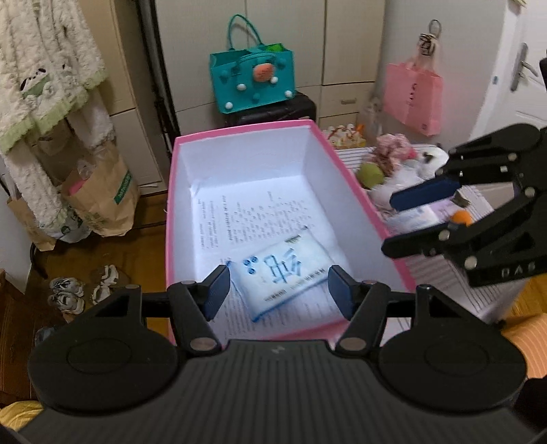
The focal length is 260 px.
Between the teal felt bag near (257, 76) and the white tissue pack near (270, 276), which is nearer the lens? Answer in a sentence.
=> Out of the white tissue pack near (270, 276) and the teal felt bag near (257, 76), closest to the camera is the white tissue pack.
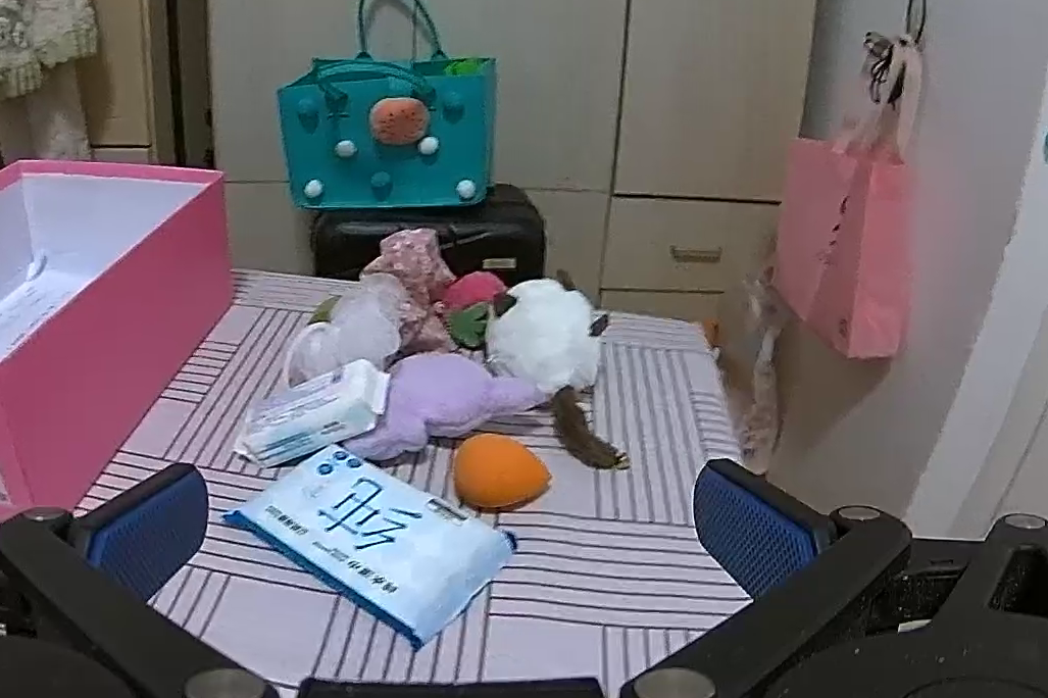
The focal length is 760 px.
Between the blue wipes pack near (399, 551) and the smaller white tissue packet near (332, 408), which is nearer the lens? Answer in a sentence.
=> Out of the smaller white tissue packet near (332, 408) and the blue wipes pack near (399, 551), closest to the camera is the blue wipes pack.
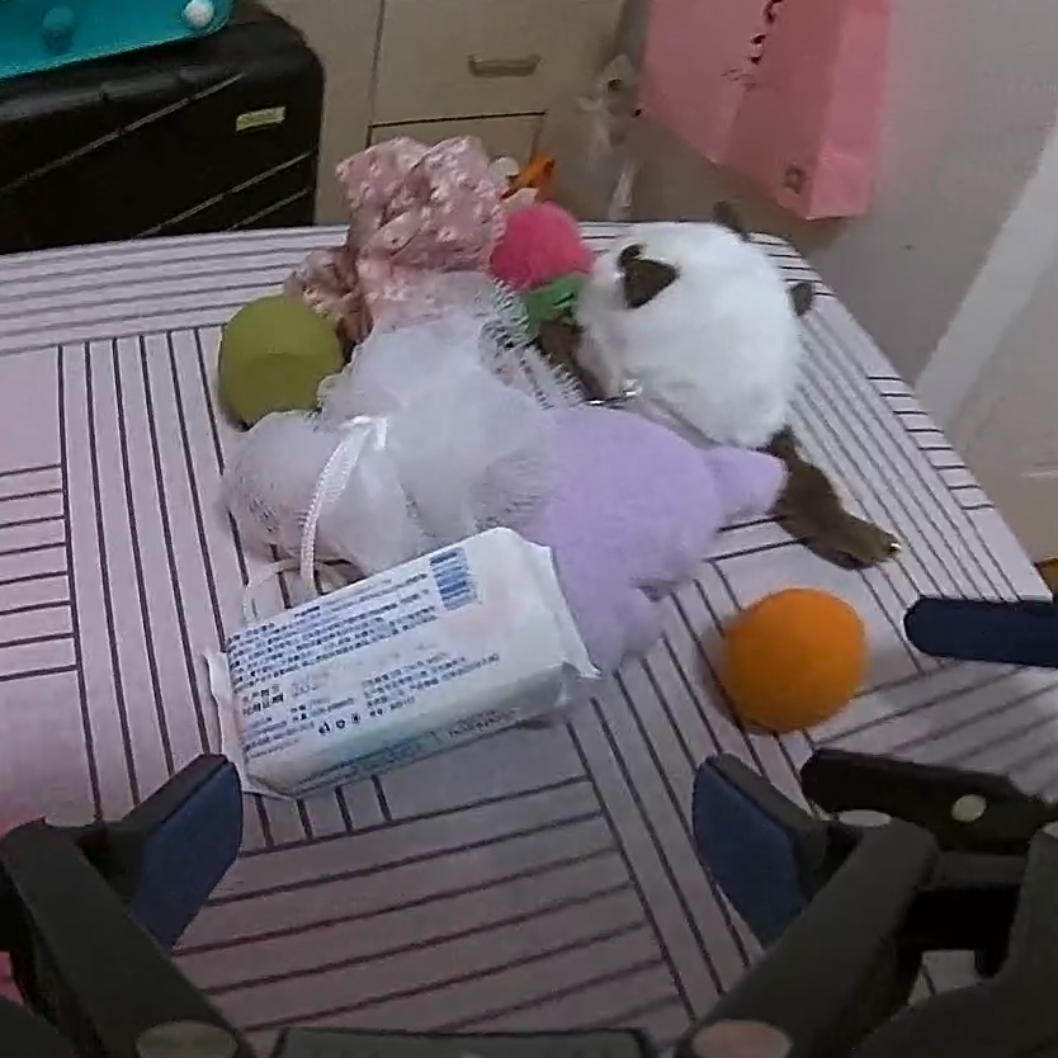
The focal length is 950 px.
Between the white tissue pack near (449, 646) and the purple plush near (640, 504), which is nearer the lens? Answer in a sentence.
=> Out of the purple plush near (640, 504) and the white tissue pack near (449, 646), closest to the camera is the white tissue pack.
